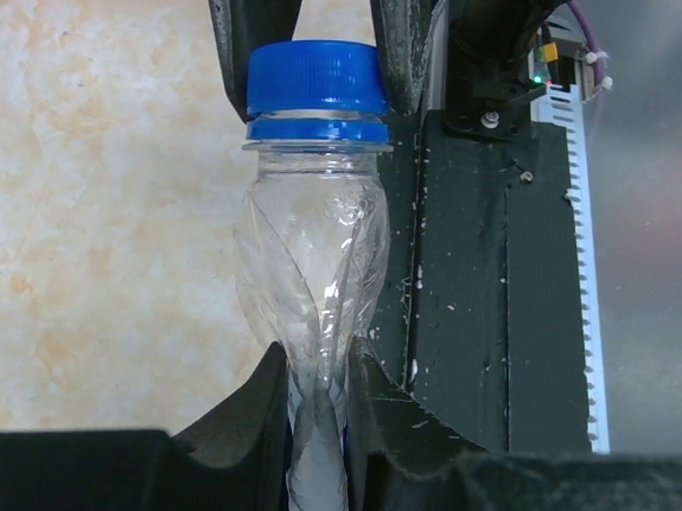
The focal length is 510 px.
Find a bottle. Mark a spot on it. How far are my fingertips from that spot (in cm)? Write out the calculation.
Where the fingertips would meet: at (321, 351), depth ~ 14.9 cm
Bottle: at (311, 230), depth ~ 11.3 cm
Forward = object depth - fingertip depth = 11.3 - 14.9 = -3.6 cm
Right of the fingertips ~ -0.2 cm
Down from the fingertips ~ -3.1 cm
Distance = sqrt(forward**2 + right**2 + down**2) = sqrt((-3.6)**2 + (-0.2)**2 + (-3.1)**2) = 4.8 cm
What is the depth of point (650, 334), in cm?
35.1
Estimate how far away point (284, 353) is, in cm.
12.3
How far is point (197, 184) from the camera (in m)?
0.355
